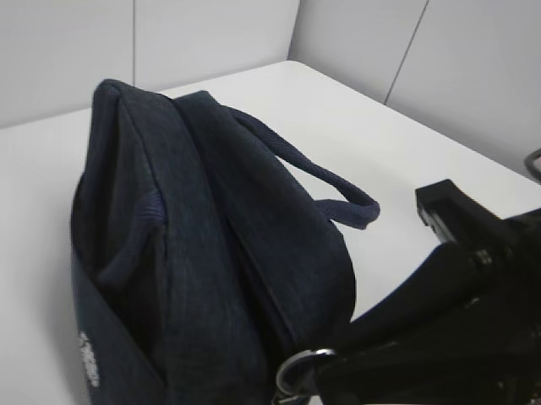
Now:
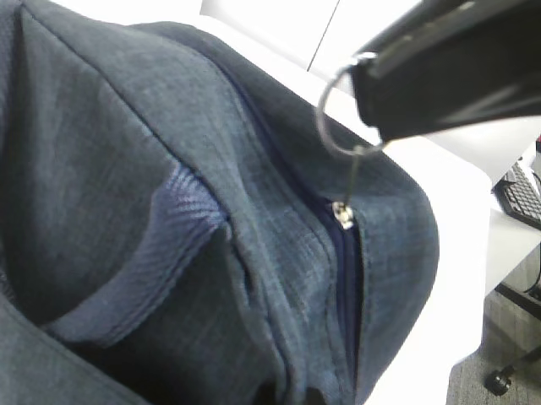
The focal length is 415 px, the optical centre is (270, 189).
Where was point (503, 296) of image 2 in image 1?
out of view
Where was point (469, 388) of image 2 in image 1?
out of view
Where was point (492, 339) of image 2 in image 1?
out of view
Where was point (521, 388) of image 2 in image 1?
out of view
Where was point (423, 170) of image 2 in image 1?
[494, 198]
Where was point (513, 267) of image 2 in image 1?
out of view
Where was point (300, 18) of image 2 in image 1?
[376, 56]
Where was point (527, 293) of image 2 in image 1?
out of view
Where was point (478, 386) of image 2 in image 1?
out of view
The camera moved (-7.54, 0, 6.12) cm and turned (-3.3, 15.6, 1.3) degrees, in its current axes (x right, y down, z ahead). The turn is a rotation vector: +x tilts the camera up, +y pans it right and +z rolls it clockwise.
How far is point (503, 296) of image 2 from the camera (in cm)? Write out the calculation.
Match in image 1: out of view, so can't triangulate
Estimated depth ≈ 143.9 cm
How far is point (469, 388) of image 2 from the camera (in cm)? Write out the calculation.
Match in image 1: out of view, so can't triangulate
Estimated depth ≈ 109.7 cm
